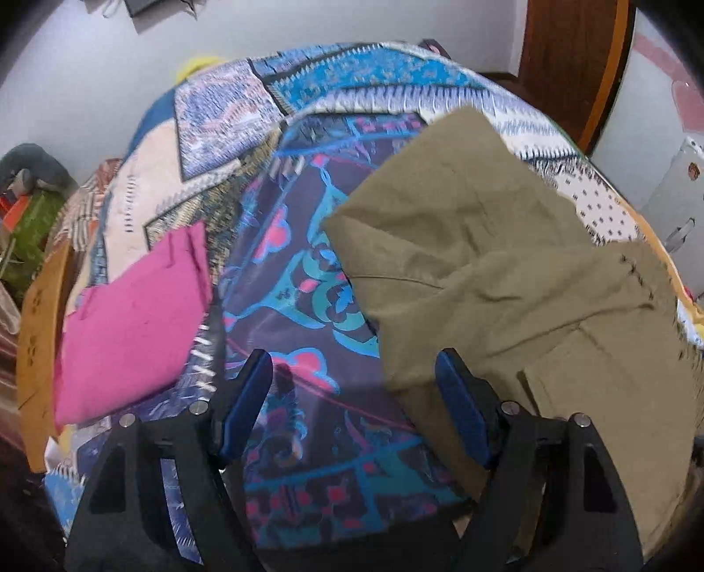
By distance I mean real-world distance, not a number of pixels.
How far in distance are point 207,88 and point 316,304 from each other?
19.44 inches

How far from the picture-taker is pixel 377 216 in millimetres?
153

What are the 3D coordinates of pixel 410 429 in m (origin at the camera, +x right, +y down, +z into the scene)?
(0.026, 0.065, 0.106)

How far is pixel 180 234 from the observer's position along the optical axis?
229 mm

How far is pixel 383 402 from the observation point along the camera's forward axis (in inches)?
4.65

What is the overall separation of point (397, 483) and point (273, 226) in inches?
6.32

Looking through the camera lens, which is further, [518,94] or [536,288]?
[518,94]

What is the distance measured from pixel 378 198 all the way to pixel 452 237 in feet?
0.161

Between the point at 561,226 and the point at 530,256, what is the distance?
0.136 ft

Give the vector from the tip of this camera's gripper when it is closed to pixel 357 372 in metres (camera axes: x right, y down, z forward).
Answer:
(0.002, 0.010, 0.000)

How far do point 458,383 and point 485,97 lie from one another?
0.329 metres

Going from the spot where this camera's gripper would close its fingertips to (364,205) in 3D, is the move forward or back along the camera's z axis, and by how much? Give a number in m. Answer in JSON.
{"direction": "forward", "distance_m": 0.024}

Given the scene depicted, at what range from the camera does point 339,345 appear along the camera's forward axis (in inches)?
5.50

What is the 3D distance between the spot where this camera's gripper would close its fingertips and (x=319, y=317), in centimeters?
3.0

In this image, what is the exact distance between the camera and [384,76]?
0.273 metres

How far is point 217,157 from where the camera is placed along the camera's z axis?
30.9 cm

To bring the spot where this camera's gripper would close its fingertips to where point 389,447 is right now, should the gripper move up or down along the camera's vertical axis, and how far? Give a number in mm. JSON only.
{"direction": "down", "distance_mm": 37}

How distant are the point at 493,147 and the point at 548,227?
7.3cm

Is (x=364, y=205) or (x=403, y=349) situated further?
(x=364, y=205)

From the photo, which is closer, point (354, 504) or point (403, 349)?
point (354, 504)

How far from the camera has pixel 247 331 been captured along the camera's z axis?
148 mm

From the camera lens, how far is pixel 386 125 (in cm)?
19.8

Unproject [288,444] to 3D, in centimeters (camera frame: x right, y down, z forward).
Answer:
(-3.1, 7.8, 11.1)

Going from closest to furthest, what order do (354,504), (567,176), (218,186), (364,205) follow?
(354,504)
(364,205)
(567,176)
(218,186)

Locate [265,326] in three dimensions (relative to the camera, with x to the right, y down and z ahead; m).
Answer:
(-0.049, 0.024, 0.146)

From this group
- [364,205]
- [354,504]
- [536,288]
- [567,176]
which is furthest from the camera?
[567,176]

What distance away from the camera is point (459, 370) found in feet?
0.299
